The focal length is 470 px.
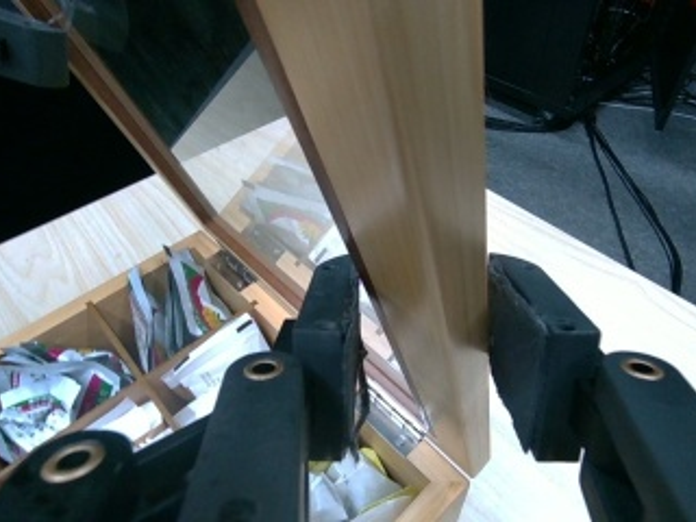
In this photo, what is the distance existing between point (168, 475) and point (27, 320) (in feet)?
1.267

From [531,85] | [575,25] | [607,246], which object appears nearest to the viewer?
[607,246]

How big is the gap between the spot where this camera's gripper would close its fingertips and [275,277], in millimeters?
172

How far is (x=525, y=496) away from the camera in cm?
26.1

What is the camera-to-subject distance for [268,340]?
0.279 m

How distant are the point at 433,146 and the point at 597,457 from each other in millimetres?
53

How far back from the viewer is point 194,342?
0.857 ft

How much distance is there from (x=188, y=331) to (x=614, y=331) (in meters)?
0.289

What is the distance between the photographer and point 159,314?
0.263 meters

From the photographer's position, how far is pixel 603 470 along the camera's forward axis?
0.221ft

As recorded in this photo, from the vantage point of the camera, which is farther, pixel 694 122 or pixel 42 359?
pixel 694 122

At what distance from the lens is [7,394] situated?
0.255 metres

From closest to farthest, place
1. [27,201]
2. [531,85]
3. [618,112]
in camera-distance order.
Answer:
1. [27,201]
2. [531,85]
3. [618,112]

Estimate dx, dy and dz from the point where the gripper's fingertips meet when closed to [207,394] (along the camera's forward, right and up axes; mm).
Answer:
(149, -92, -66)

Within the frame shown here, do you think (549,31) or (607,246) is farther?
(549,31)

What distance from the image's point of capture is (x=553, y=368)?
0.237 ft

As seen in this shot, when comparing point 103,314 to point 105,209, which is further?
point 105,209

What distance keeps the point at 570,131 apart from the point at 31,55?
1721 millimetres

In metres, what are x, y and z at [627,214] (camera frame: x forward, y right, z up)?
(1.306, 0.808, 0.135)

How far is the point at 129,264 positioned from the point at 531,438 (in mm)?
400

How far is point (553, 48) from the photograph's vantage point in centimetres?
143.7

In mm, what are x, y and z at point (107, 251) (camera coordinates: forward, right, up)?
(427, -209, 9)

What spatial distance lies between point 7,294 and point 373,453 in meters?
0.338

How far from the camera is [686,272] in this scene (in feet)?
3.768

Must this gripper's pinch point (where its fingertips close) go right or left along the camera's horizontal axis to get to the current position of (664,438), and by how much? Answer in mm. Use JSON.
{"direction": "right", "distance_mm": 20}

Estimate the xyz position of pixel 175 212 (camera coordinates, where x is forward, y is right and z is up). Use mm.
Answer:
(457, -162, 46)

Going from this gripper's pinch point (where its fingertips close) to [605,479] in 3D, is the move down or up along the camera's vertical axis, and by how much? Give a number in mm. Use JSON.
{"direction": "down", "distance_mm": 26}
